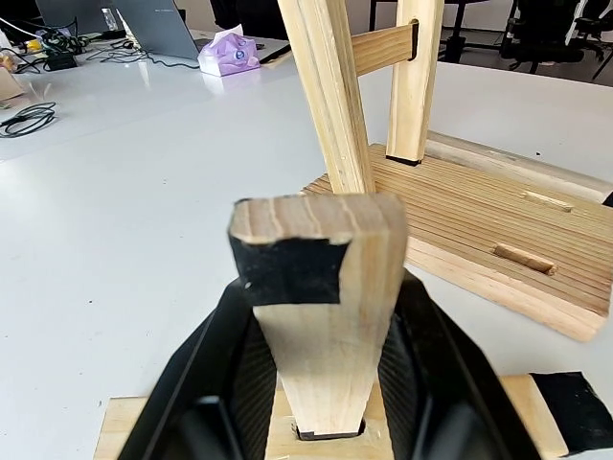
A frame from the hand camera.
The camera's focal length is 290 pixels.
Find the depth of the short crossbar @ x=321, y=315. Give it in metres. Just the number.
0.061

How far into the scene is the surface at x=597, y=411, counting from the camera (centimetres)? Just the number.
12.5

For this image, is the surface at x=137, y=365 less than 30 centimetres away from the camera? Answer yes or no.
yes

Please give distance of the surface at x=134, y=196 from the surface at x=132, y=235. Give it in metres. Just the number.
0.064

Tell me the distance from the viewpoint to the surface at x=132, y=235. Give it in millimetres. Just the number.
247

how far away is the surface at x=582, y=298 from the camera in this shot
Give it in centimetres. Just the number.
16.6

